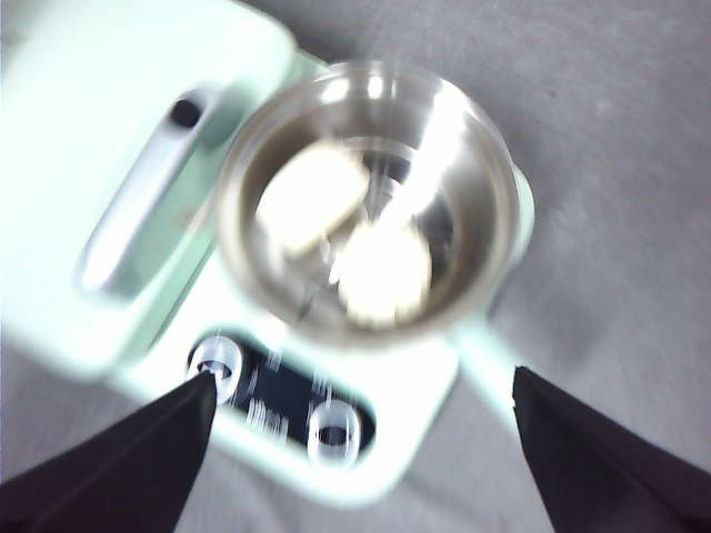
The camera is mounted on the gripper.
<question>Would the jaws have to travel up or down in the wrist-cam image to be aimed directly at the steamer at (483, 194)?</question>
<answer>up</answer>
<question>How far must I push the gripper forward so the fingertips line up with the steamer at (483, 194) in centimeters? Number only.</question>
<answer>14.5</answer>
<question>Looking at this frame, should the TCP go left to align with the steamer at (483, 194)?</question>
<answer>no</answer>
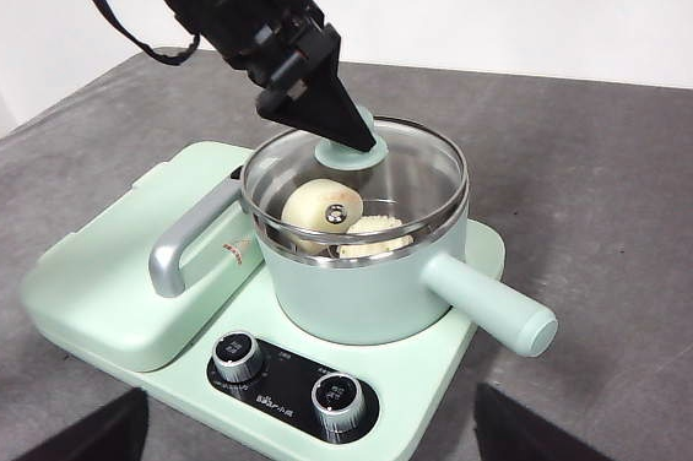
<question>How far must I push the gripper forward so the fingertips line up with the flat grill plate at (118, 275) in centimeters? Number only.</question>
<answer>31.6</answer>
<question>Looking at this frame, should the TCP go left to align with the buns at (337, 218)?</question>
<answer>no</answer>
